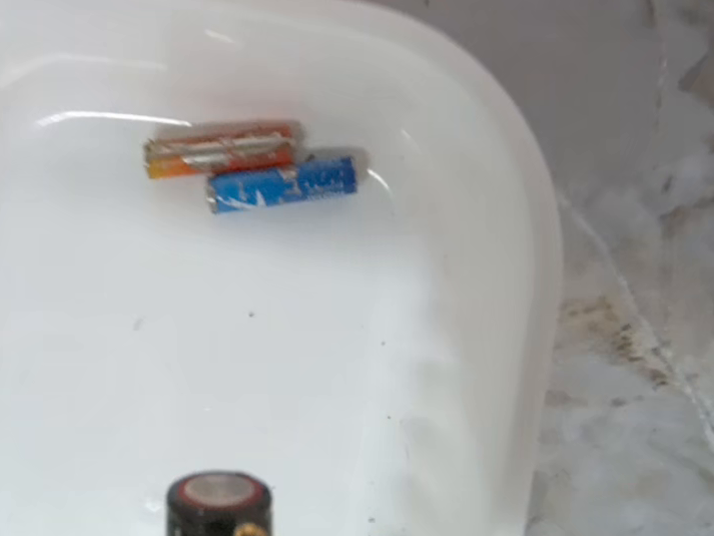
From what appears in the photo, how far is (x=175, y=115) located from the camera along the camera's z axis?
19.6 cm

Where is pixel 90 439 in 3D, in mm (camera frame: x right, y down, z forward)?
(-81, 48, 191)

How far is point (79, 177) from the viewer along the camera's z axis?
0.191 meters

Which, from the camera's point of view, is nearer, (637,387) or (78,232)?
(78,232)

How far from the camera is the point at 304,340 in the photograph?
199 millimetres

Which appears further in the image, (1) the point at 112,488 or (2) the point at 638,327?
(2) the point at 638,327

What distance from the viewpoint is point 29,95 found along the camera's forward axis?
0.186 metres

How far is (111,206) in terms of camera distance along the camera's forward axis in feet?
0.631

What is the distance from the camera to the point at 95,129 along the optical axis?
19.2 centimetres

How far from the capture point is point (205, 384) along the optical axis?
0.195 m

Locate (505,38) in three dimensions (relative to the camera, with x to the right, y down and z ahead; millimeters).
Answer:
(40, -62, 210)

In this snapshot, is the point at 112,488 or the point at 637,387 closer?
the point at 112,488

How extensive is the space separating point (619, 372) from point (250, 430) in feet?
0.353

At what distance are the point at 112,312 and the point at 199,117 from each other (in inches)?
2.37

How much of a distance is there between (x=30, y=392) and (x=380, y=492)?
0.109 m

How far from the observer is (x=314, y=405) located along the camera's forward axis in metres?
0.200

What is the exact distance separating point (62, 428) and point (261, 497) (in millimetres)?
132
